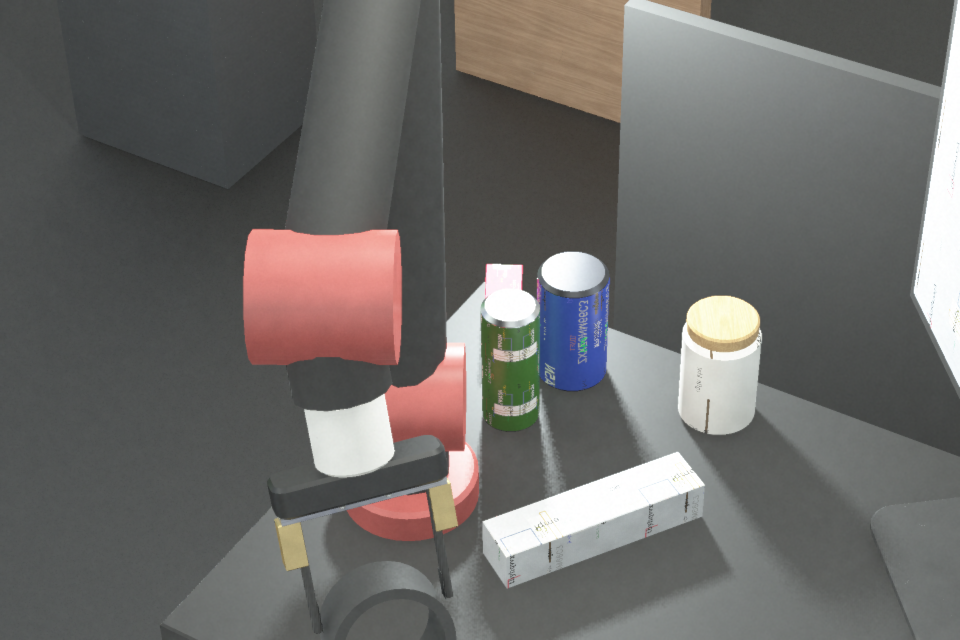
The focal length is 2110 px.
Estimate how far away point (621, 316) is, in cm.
249.2
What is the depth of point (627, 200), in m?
2.38
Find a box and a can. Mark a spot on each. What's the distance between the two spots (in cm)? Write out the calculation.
Box: pixel (592, 519), depth ≈ 180.2 cm
Can: pixel (510, 360), depth ≈ 188.3 cm
Gap across the image ≈ 15.1 cm
Depth gap = 188.3 - 180.2 = 8.1 cm
Total distance = √(gap across the image² + depth gap²) = √(15.1² + 8.1²) = 17.1 cm
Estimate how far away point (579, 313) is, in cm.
192.0
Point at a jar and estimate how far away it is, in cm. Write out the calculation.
Pixel: (719, 365)
Edges: (715, 434), (724, 296)
Apparent size = √((724 - 715)² + (434 - 296)²) = 138 px
Physical size ≈ 12.8 cm
Distance = focal length × physical size / apparent size = 2110 × 12.8 / 138 = 195.7 cm
